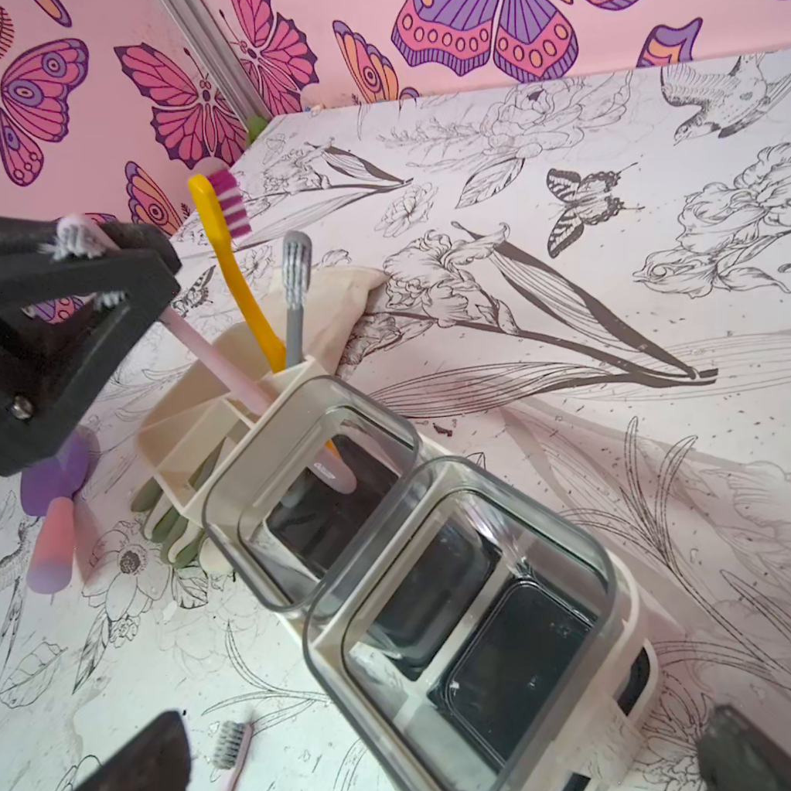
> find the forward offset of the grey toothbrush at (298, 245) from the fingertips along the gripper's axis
Along the tool axis, the grey toothbrush at (298, 245) sits beyond the tool tip by 13.8 cm.
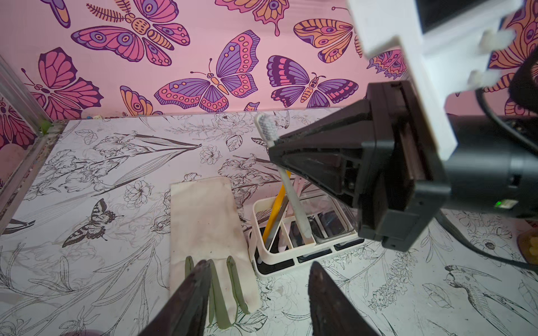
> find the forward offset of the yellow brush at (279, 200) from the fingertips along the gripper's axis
Along the tool axis, the yellow brush at (279, 200) sits beyond the tool tip by 17.2 cm.
